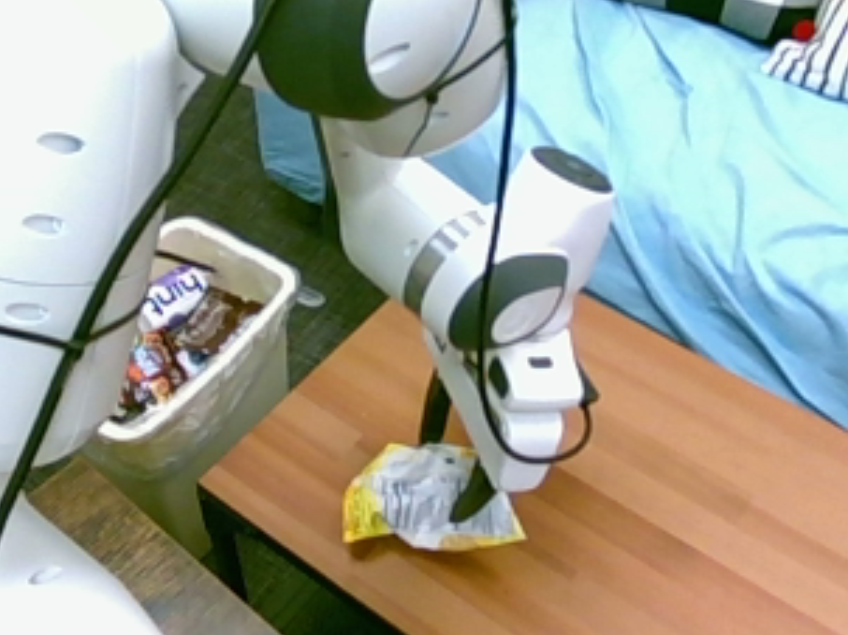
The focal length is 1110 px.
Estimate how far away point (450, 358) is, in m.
0.981
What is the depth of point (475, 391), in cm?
93.3
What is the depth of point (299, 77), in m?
0.414
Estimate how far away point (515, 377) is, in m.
0.853
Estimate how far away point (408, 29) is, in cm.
40.2
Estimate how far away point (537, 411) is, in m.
0.867
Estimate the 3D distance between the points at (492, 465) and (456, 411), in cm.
13.0
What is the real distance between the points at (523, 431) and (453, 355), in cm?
13.5
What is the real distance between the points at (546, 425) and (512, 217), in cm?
18.0
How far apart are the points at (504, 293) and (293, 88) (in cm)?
36.9
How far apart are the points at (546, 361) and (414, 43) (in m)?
0.500
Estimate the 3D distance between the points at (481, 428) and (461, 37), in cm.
54.0
